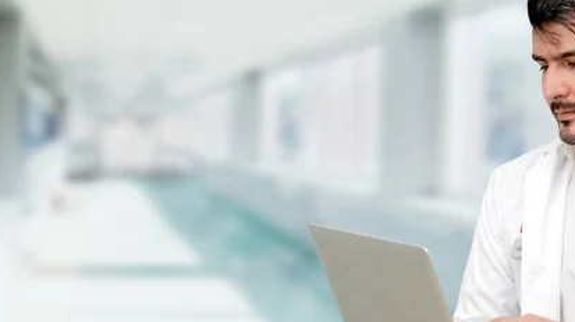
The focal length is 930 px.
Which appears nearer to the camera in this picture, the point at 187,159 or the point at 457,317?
the point at 457,317

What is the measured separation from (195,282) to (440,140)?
8.81 ft

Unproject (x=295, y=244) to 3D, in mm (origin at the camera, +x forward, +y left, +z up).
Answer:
(11462, -103, -1028)

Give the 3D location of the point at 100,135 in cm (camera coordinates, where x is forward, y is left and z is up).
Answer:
(3759, 747, 100)

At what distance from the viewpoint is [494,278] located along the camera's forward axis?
1.79 m

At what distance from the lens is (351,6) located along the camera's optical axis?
923 centimetres

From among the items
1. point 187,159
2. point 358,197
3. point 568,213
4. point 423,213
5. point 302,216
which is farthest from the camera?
point 187,159

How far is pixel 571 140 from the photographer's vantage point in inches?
63.8

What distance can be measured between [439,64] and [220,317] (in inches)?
143

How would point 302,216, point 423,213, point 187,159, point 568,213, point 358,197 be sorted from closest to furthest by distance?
point 568,213 < point 423,213 < point 358,197 < point 302,216 < point 187,159

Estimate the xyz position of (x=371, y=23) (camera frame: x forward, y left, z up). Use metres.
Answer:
(10.01, -0.90, 1.48)

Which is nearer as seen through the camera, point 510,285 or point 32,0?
point 510,285

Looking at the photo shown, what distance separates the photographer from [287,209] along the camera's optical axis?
1330 centimetres

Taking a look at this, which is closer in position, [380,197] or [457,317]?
[457,317]

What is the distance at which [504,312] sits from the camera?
181 cm

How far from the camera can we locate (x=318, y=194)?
1161cm

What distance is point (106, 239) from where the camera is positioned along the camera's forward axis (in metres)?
11.0

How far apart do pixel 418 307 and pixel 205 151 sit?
91.9ft

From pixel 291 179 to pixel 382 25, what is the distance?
170 inches

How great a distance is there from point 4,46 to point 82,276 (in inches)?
160

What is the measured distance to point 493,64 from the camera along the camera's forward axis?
8145 mm

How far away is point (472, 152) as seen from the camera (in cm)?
851

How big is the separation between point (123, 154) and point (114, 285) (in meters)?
31.2
